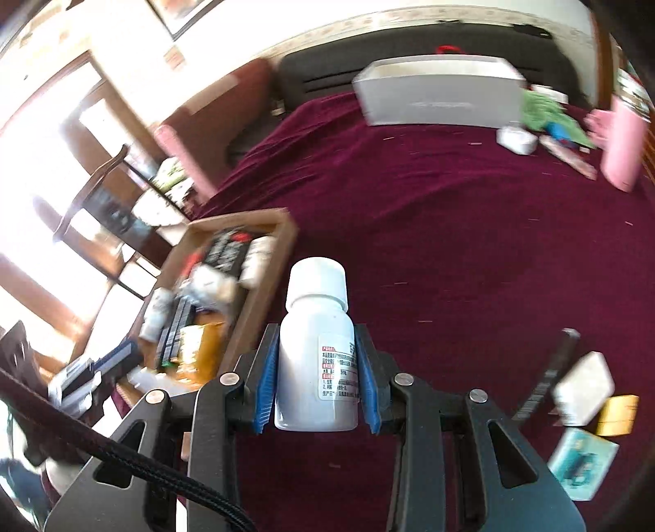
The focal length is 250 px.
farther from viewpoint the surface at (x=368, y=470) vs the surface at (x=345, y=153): the surface at (x=345, y=153)
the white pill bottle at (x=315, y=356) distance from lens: 4in
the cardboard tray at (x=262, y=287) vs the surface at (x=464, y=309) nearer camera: the surface at (x=464, y=309)
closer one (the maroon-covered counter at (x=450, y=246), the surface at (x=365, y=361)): the surface at (x=365, y=361)
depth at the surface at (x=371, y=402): 3in
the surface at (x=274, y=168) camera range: 17in
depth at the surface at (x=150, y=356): 12in
